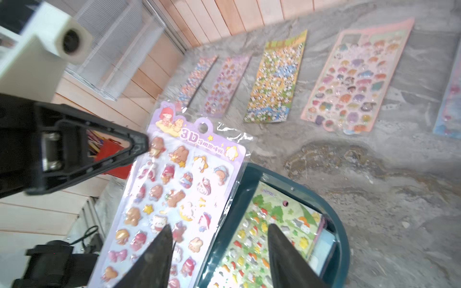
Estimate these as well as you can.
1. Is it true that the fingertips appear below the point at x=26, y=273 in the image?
No.
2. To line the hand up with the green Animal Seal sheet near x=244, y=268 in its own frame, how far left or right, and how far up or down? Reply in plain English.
The sideways and vertical offset from the gripper's axis to the green Animal Seal sheet near x=244, y=268 is 3.1 centimeters to the right and 16.1 centimeters down.
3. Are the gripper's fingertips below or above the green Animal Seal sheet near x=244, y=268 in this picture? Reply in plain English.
In the picture, the gripper's fingertips are above the green Animal Seal sheet near x=244, y=268.
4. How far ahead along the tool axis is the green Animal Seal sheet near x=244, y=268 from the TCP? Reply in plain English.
Projected onto the approach axis, the distance from the fingertips to the green Animal Seal sheet near x=244, y=268 comes to 6.6 centimeters.
